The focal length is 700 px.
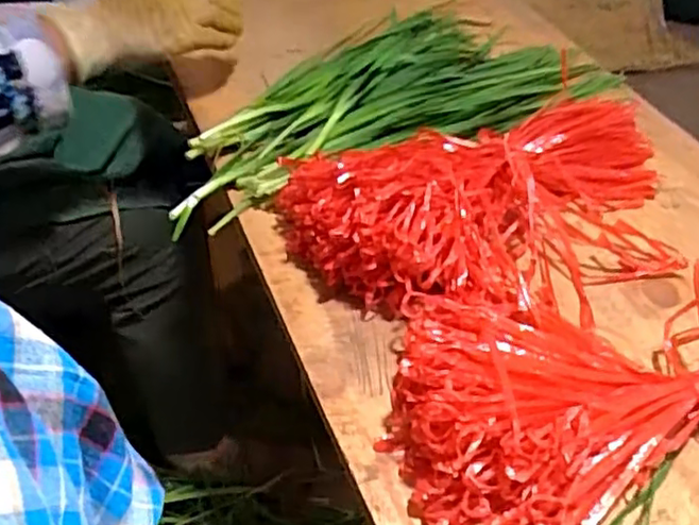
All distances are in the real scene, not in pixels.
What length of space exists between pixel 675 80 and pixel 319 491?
68.29 inches

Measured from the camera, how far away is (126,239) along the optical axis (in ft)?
2.70

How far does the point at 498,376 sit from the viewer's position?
1.385 feet

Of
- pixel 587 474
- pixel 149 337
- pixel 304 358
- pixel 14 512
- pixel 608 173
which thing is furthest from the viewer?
pixel 149 337

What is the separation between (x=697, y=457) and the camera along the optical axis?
1.435 ft

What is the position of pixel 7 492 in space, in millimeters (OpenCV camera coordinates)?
(-88, 60, 178)

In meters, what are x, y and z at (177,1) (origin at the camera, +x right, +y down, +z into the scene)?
(-0.152, -0.229, 0.651)

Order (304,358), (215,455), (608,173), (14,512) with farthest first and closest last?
(215,455), (608,173), (304,358), (14,512)

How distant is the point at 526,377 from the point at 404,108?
0.36 m

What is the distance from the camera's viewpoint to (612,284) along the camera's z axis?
55.5cm

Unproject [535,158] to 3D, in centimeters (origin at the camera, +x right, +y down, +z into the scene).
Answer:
(16.3, -8.9, 62.0)

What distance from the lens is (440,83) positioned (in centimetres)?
75.1

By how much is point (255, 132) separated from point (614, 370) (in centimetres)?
39.1

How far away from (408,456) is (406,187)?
201mm

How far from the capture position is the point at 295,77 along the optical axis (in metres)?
0.76

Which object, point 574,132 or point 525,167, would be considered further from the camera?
point 574,132

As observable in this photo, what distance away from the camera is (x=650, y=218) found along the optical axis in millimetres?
631

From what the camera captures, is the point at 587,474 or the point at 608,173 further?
the point at 608,173

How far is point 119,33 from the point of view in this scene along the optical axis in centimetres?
64.2

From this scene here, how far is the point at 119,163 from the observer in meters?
0.95

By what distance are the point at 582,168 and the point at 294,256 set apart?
0.27m

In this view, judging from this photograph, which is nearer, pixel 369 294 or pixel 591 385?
pixel 591 385

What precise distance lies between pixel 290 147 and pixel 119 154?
0.38m
